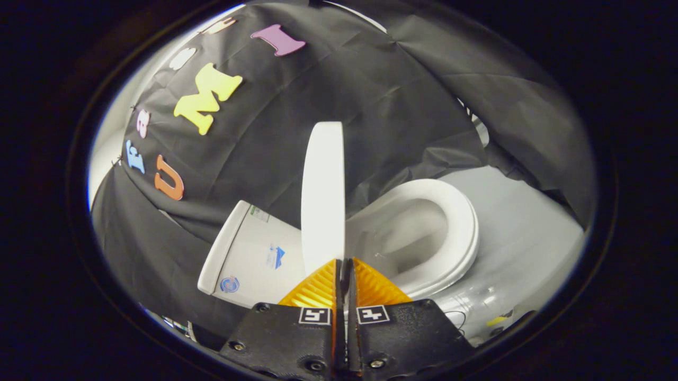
pixel <265, 228> camera distance: 472 mm
pixel <341, 103> depth value: 740 mm
camera depth of pixel <243, 128>: 697 mm
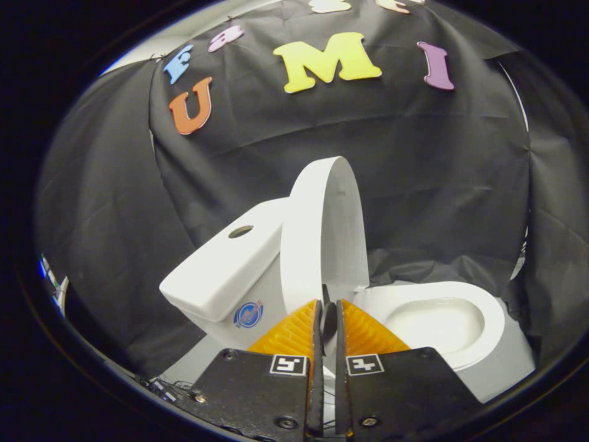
pixel <484, 163> camera distance: 533 mm
pixel <422, 275> depth value: 944 mm
camera depth of pixel <397, 163>: 731 mm
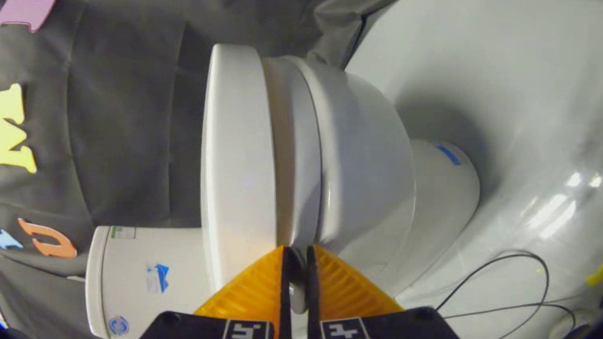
pixel <386, 22> camera distance: 690 mm
pixel <130, 267> depth value: 416 mm
camera depth of pixel <171, 136>: 875 mm
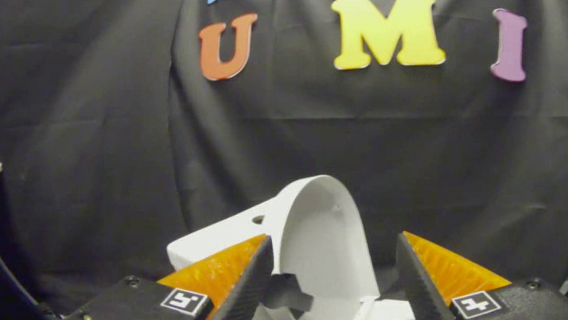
pixel <279, 109> camera distance: 1043 mm
pixel <156, 165> depth value: 1249 mm
camera depth of pixel <243, 1>: 1027 mm
